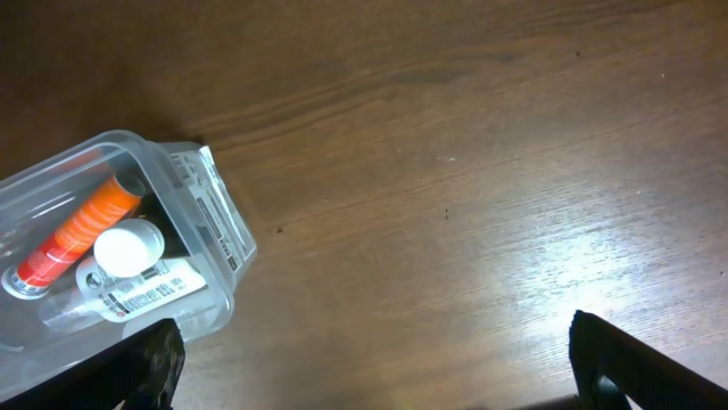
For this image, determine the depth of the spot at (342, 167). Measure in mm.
about 302 mm

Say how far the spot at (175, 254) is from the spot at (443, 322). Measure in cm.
about 22.8 cm

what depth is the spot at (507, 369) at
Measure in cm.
about 34.1 cm

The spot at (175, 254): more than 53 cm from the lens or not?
no

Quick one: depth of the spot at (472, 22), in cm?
about 27.2 cm

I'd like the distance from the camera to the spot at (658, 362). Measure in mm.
about 66 mm

